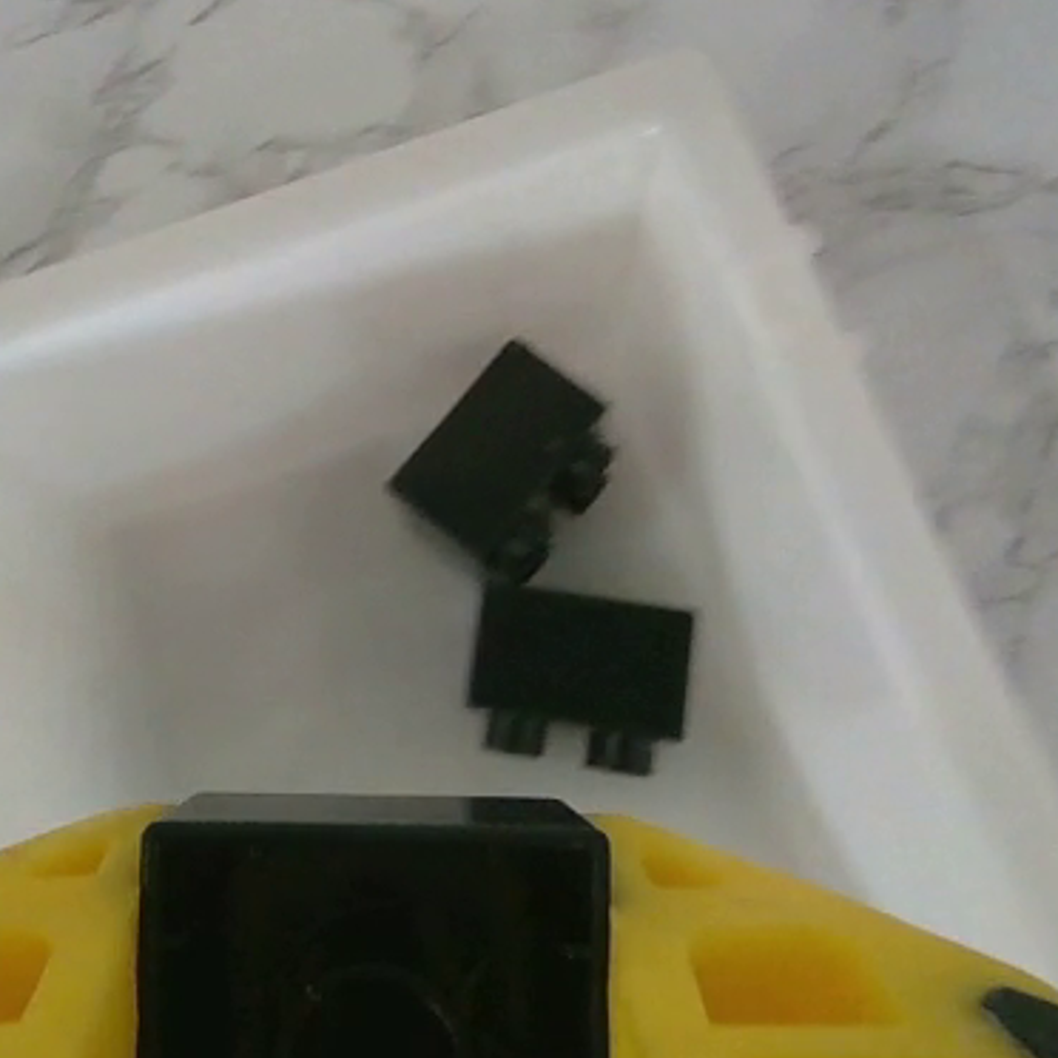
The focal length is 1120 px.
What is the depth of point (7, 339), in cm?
14.0
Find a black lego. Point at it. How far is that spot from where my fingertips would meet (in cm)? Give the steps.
Where the fingertips would meet: pixel (373, 876), depth ≈ 9.3 cm
Black lego: pixel (373, 934), depth ≈ 7.3 cm
Forward = object depth − fingertip depth = 7.3 − 9.3 = -2.0 cm
Right of the fingertips ≈ 0.0 cm
Down from the fingertips ≈ -0.4 cm
Straight-line distance = √(forward² + right² + down²) = √((-2.0)² + 0.0² + (-0.4)²) = 2.0 cm
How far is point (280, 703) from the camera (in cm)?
19.8
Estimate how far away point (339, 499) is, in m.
0.207
